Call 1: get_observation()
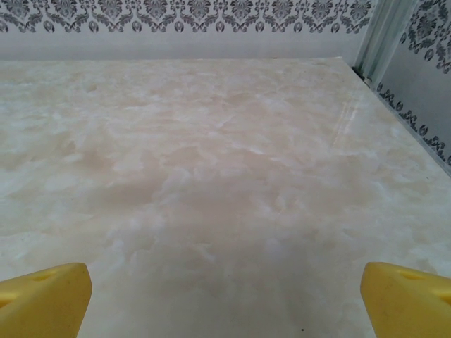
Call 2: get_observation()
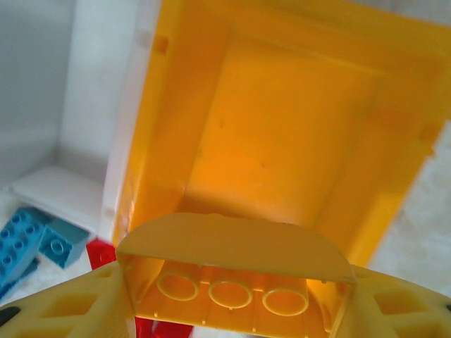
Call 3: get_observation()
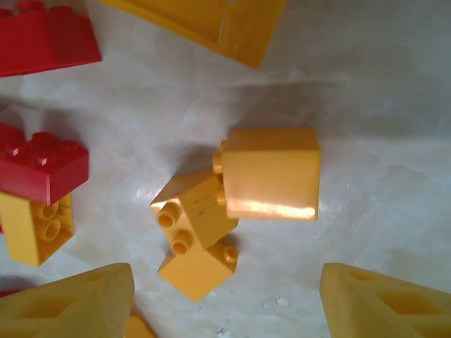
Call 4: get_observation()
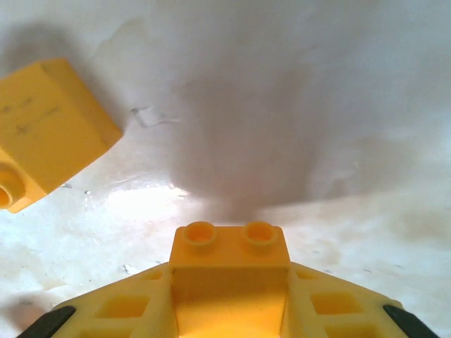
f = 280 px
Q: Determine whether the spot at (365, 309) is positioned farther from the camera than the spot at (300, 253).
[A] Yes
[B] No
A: B
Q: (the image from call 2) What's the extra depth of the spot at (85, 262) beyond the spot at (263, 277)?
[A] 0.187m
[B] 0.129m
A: A
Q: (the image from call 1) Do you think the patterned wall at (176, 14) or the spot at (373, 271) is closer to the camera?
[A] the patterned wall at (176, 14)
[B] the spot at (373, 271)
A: B
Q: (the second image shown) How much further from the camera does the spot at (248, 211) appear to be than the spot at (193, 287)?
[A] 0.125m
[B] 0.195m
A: A
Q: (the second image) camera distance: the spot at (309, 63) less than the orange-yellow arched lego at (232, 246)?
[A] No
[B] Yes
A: A
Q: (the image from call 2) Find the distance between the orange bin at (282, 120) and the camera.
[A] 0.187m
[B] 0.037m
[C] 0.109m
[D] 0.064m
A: A
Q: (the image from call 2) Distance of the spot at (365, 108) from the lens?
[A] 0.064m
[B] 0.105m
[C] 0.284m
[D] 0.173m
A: D
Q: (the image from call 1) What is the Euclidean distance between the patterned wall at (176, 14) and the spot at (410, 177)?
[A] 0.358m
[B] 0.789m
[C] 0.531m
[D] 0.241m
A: A
